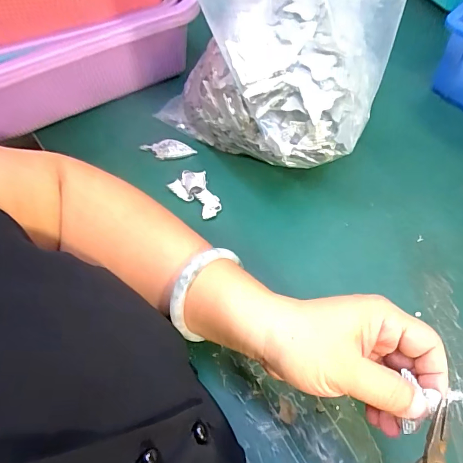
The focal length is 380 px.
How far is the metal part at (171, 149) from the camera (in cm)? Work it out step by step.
Opposite edges: (140, 146), (196, 153)
Real size ≈ 6.4 cm
Apparent size = sqrt((196 - 140)^2 + (153 - 146)^2) = 56 px
Depth = focal length * real size / apparent size = 380 * 6.4 / 56 = 43.4 cm
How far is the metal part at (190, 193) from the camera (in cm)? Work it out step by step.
Opposite edges: (181, 174), (219, 212)
Real size ≈ 5.6 cm
Apparent size = sqrt((219 - 181)^2 + (212 - 174)^2) = 54 px
Depth = focal length * real size / apparent size = 380 * 5.6 / 54 = 39.4 cm
